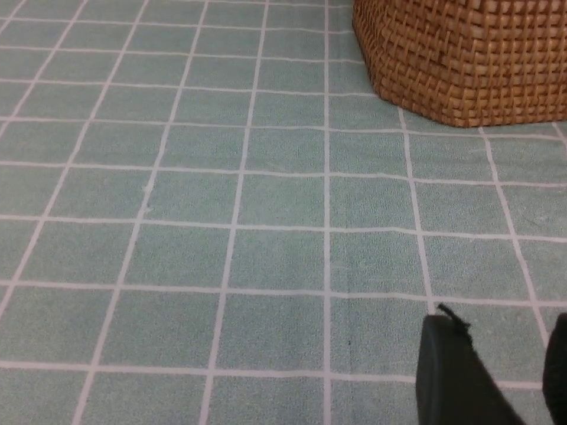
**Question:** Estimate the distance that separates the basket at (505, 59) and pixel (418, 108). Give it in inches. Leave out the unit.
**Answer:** 2.3

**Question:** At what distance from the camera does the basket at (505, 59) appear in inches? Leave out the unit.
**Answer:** 11.8

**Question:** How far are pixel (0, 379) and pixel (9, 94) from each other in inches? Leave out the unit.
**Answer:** 8.3

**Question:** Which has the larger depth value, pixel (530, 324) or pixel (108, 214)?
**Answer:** pixel (108, 214)

